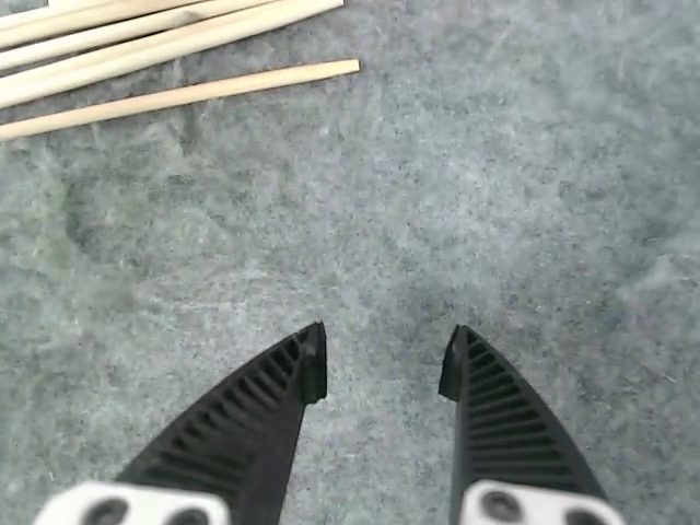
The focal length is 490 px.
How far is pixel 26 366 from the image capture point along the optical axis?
174mm

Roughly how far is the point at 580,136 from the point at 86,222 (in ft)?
0.582

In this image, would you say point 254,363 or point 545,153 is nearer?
point 254,363

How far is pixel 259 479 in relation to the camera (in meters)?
0.083

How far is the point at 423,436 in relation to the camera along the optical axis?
0.158 metres

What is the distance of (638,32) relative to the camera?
6.83 inches

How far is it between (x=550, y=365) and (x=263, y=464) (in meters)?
0.106

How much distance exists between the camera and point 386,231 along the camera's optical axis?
0.560 ft

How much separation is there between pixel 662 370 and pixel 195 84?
0.618 feet

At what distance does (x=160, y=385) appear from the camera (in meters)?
0.168

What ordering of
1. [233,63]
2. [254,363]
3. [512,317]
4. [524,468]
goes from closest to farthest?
[524,468], [254,363], [512,317], [233,63]

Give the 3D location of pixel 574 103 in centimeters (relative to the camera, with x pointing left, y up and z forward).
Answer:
(-7.4, 5.5, 17.2)

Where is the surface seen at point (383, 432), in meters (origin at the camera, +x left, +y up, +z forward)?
(-0.007, -0.055, 0.159)

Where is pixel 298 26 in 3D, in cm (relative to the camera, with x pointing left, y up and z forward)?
(2.4, 8.9, 18.6)

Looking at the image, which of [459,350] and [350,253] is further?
[350,253]

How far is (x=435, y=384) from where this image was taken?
161 millimetres

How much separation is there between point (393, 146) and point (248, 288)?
7.1 centimetres

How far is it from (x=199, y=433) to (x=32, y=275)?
0.420 feet

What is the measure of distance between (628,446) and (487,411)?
0.081m

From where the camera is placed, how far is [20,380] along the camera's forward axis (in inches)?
6.81

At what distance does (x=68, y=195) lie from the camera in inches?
7.19

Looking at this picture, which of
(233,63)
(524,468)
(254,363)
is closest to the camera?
(524,468)
